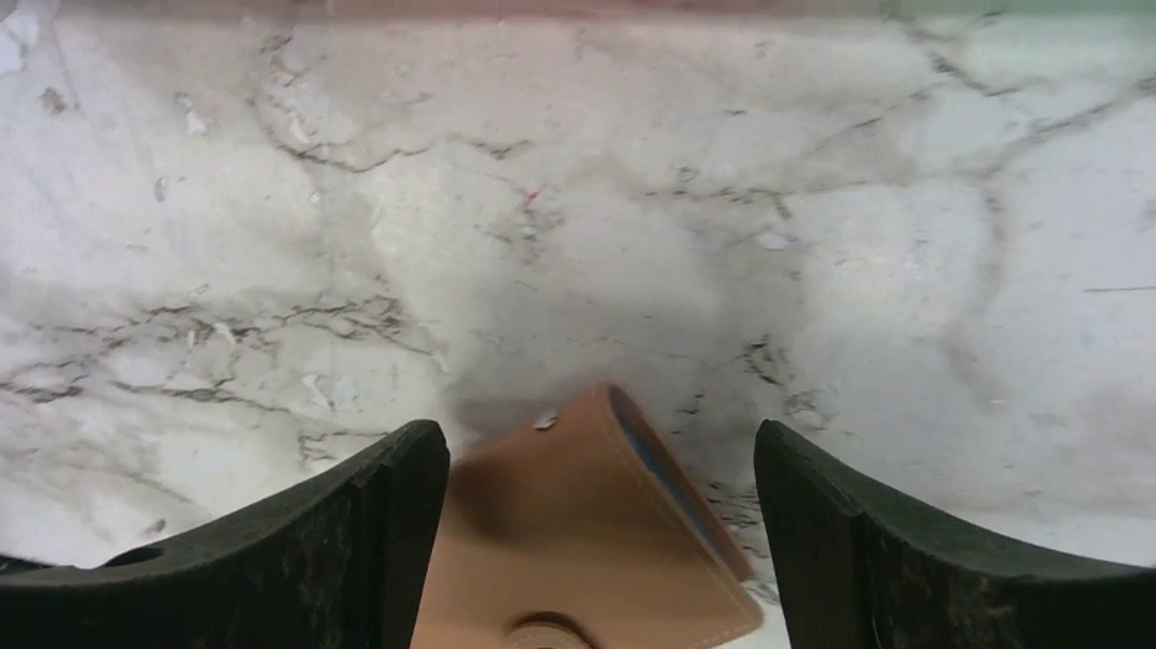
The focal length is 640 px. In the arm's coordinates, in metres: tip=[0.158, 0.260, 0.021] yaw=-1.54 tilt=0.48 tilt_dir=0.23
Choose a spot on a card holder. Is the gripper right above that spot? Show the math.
Card holder: at (588, 570)
Going straight down, the gripper lands at: (598, 436)
Error right in the picture ≈ -0.002 m
Error up in the picture ≈ -0.031 m
Picture right, in the arm's axes = (cos(yaw), sin(yaw)) = (cos(-1.54), sin(-1.54)) = (0.031, -1.000)
Picture up, in the arm's axes = (-sin(yaw), cos(yaw)) = (1.000, 0.031)
Move = error right × picture right + error up × picture up = -0.002 × (0.031, -1.000) + (-0.031) × (1.000, 0.031) = (-0.031, 0.001) m
Goal = tip + move = (0.158, 0.260) + (-0.031, 0.001) = (0.127, 0.261) m
Length of the move = √((-0.031)² + 0.001²) = 0.031 m
Lined up (within 0.02 m)? 0.031 ≥ 0.02, so no
